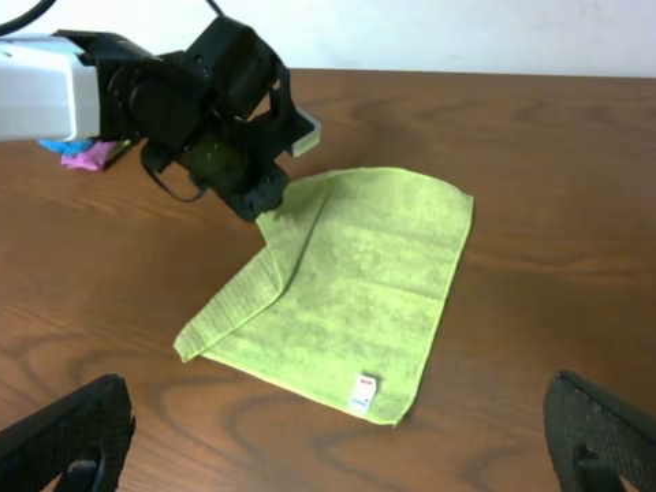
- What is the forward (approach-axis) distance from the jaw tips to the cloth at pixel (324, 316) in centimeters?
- 34.2 centimeters.
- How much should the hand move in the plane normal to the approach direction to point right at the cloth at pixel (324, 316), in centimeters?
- 0.9 centimeters to the left, then 20.6 centimeters down.
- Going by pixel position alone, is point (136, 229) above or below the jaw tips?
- Above.
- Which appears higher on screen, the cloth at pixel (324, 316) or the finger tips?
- The cloth at pixel (324, 316).
